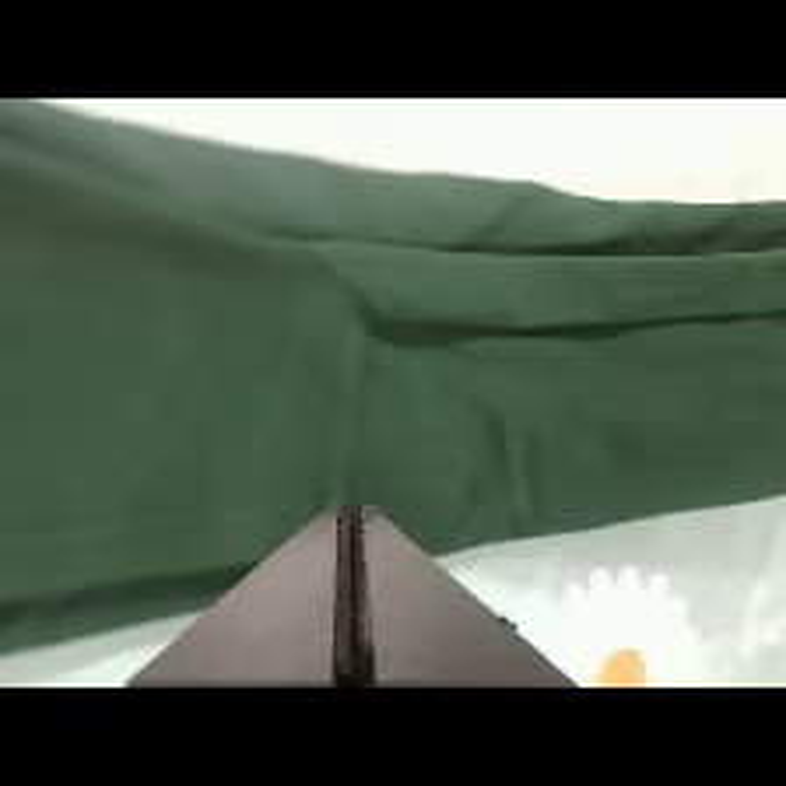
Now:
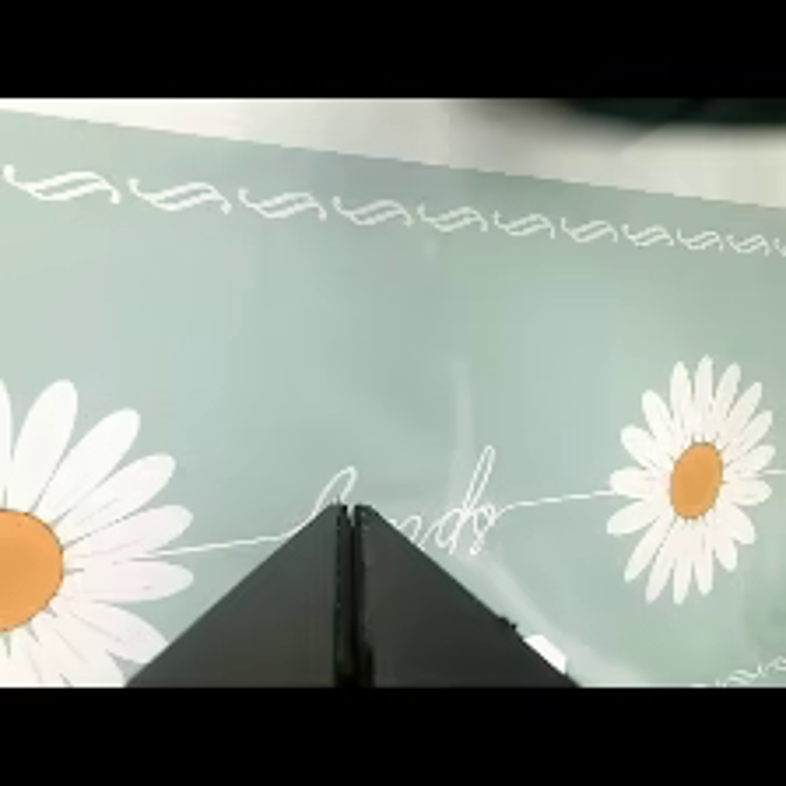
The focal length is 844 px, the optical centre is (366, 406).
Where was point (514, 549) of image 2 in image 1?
out of view
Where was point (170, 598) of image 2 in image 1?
out of view
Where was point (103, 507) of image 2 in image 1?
out of view
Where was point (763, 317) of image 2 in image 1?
[657, 519]
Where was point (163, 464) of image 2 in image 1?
out of view
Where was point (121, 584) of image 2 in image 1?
out of view
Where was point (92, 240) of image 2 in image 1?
out of view
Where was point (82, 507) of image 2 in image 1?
out of view
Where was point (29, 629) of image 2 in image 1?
out of view
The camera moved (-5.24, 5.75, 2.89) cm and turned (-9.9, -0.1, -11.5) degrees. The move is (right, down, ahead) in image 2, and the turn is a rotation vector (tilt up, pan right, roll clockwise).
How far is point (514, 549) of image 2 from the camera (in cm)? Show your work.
Match in image 1: out of view, so can't triangulate
Depth by eye ≈ 36.1 cm
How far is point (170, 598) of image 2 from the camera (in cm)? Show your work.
Match in image 1: out of view, so can't triangulate
Depth by eye ≈ 28.5 cm
